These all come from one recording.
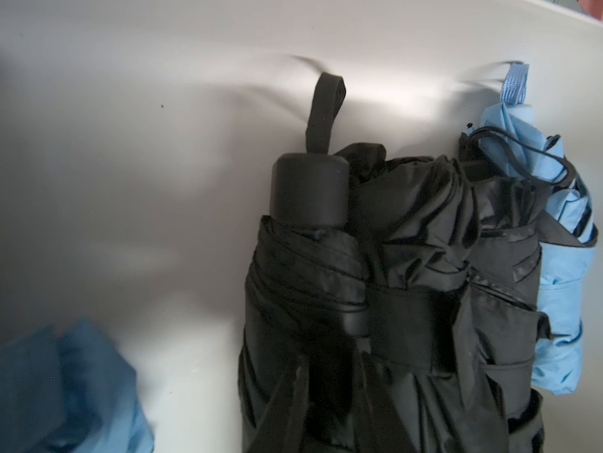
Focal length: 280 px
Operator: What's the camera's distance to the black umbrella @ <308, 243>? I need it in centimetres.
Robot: 9.1 cm
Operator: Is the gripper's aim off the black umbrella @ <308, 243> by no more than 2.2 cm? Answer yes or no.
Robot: no
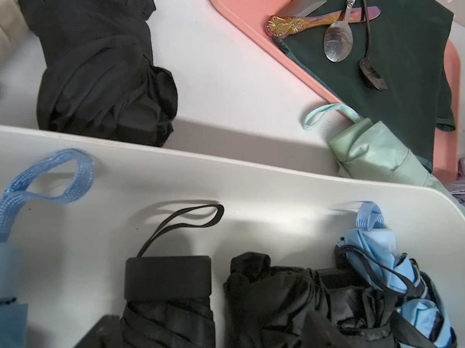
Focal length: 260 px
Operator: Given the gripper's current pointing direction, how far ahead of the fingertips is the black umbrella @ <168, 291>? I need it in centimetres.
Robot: 4.4 cm
